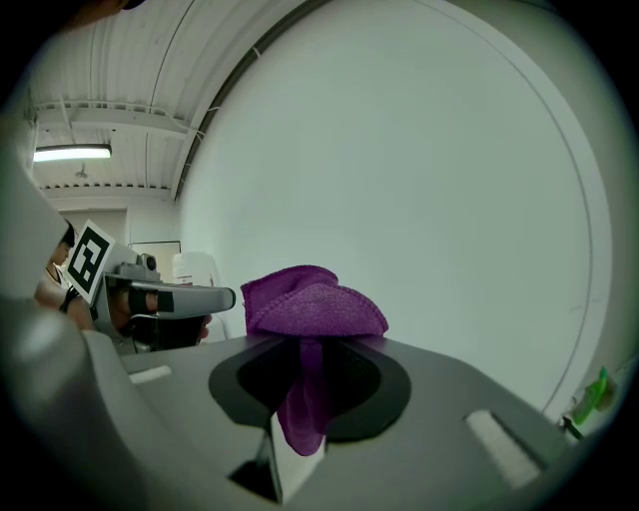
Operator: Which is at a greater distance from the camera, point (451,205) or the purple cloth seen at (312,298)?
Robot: Point (451,205)
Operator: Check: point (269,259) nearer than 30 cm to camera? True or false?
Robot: False
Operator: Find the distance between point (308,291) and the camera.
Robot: 9.4 cm
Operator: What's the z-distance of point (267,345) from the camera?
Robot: 7.1 cm
